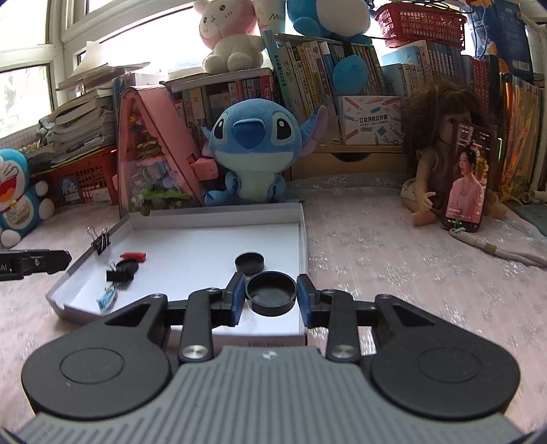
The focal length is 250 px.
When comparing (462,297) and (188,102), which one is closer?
(462,297)

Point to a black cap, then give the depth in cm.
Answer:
[271, 293], 14.4 cm

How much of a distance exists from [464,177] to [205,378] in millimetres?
414

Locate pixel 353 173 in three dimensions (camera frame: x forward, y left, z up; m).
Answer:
(0.470, -0.159, 0.086)

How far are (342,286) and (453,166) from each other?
0.257 m

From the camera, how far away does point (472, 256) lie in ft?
0.855

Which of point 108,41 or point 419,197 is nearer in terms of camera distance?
point 419,197

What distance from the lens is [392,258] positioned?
0.288 meters

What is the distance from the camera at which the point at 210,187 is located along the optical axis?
0.446m

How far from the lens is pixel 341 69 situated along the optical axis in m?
0.417

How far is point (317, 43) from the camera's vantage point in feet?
1.404

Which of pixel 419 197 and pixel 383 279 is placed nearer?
pixel 383 279

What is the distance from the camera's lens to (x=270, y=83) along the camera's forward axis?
422 millimetres

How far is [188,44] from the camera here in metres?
0.564

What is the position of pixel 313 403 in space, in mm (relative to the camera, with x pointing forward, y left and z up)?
(40, -8, -37)

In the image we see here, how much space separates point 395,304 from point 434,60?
0.552 metres

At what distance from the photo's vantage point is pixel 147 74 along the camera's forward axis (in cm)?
48.0

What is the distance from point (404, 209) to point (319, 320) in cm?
36.9
